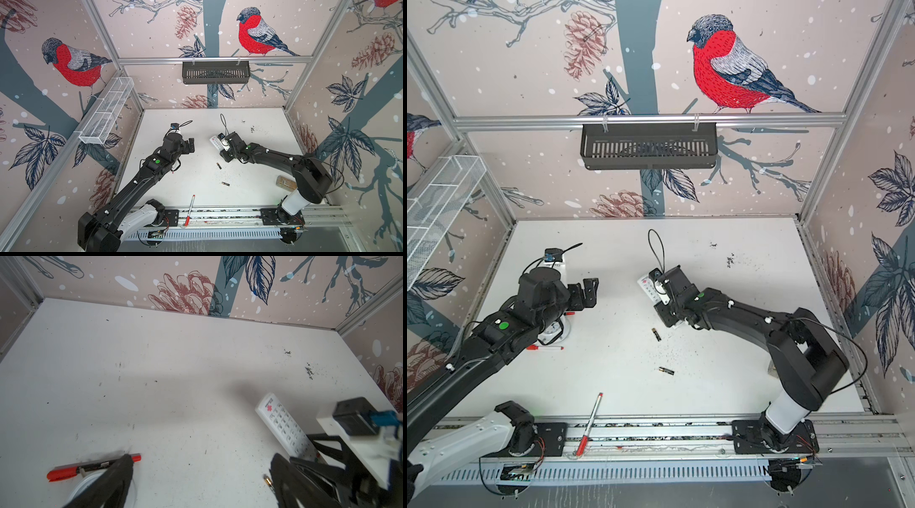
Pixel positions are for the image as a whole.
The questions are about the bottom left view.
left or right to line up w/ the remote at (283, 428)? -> Right
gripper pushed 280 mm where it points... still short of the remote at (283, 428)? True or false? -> False
